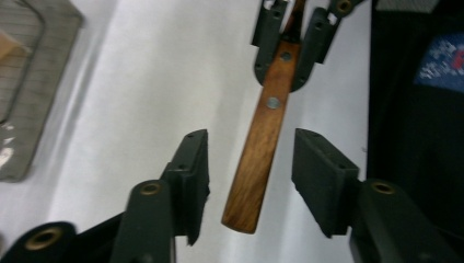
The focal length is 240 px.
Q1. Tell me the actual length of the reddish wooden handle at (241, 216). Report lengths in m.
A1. It measures roughly 0.096 m.

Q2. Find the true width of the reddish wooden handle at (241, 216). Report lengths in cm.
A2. Maybe 1.3 cm.

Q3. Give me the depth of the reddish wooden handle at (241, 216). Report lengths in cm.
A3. Somewhere near 10.4 cm.

